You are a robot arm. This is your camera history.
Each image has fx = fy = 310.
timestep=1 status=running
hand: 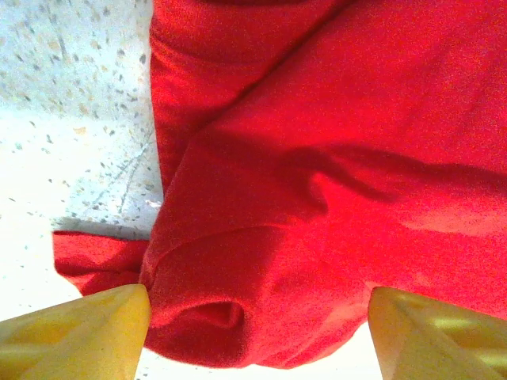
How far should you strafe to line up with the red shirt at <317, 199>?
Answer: right by 2.7 centimetres
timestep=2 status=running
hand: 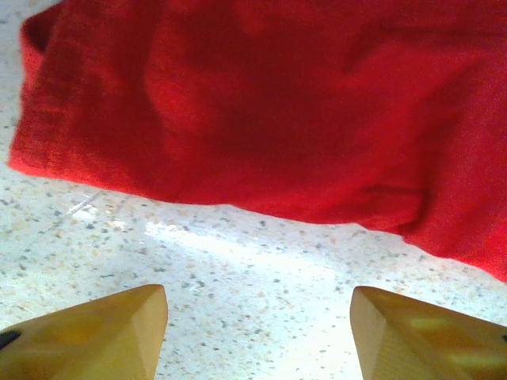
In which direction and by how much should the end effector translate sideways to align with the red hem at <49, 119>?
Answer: left by 6.1 centimetres
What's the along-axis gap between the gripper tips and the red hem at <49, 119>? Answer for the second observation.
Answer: approximately 2.0 centimetres
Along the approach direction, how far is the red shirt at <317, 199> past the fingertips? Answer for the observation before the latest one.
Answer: approximately 6.0 centimetres
